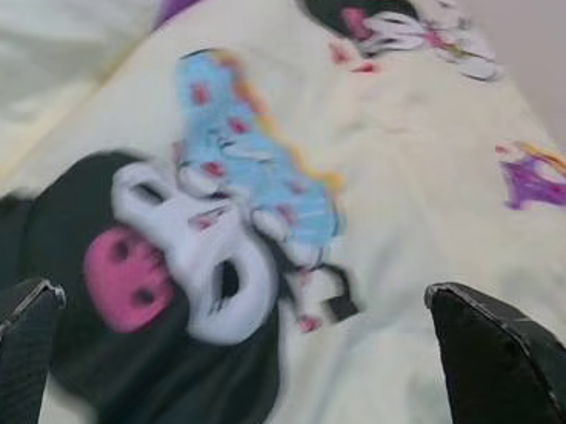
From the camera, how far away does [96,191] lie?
0.29 meters

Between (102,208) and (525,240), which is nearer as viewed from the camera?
(102,208)

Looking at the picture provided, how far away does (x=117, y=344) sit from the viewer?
0.25 metres

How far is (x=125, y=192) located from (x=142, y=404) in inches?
4.23

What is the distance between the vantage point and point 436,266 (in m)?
0.40

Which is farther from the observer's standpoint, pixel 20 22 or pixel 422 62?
pixel 422 62

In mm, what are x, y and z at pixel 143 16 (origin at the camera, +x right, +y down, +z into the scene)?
(-98, -137, 435)

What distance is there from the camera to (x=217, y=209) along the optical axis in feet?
1.08

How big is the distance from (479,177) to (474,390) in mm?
432

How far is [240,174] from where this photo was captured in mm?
363

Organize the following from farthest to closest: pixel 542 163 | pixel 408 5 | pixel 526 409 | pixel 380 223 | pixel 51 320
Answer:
pixel 408 5, pixel 542 163, pixel 380 223, pixel 51 320, pixel 526 409

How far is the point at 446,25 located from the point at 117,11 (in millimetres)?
389

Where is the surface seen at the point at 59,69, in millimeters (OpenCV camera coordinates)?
(-130, -83, 353)

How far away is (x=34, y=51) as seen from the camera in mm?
353

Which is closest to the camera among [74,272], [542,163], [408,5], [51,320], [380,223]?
[51,320]

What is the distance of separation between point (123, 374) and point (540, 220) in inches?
14.24

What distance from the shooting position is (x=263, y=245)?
1.092 feet

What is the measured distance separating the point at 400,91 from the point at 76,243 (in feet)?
1.23

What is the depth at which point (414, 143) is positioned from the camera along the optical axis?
1.666 ft

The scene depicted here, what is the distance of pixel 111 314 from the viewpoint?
0.836 ft

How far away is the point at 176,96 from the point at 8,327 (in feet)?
1.02

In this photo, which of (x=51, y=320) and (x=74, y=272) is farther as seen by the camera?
(x=74, y=272)

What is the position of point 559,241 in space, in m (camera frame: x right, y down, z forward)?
(0.198, 0.023, 0.481)
